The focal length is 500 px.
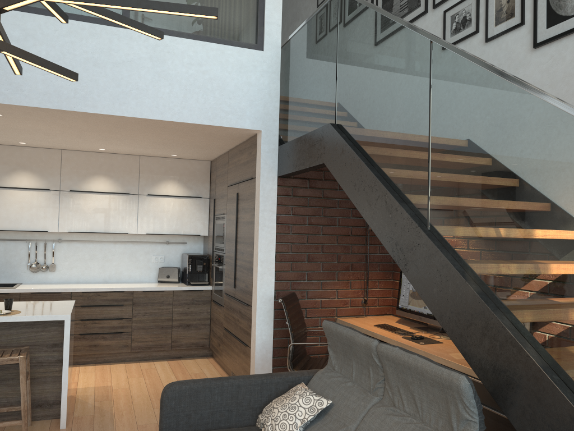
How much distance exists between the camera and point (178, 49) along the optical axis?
4103 millimetres

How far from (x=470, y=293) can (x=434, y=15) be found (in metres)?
3.10

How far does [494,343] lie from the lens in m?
1.94

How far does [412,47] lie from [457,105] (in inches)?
20.6

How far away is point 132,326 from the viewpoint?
5.65 m

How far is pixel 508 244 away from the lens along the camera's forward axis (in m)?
1.95

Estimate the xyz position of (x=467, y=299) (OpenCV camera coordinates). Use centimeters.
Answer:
(76, 35, 208)

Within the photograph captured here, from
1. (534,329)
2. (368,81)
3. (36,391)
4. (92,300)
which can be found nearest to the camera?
(534,329)

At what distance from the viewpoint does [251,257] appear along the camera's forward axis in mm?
4488

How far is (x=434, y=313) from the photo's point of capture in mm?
2283

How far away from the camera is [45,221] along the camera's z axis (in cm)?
560

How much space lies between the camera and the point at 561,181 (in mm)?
1730

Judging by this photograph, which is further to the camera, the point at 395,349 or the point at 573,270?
the point at 395,349

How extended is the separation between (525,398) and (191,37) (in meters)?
3.61

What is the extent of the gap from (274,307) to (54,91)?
8.10 ft

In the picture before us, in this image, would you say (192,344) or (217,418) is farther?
(192,344)

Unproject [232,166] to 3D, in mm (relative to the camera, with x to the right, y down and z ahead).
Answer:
(-570, -511, 5241)

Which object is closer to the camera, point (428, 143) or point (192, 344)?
point (428, 143)

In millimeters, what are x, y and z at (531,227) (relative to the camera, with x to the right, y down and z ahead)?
(907, 45, 1848)

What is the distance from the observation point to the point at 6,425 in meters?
3.43

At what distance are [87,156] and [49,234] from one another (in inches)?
41.1

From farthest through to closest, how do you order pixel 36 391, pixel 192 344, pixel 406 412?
1. pixel 192 344
2. pixel 36 391
3. pixel 406 412

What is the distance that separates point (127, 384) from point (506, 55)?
4.36 meters
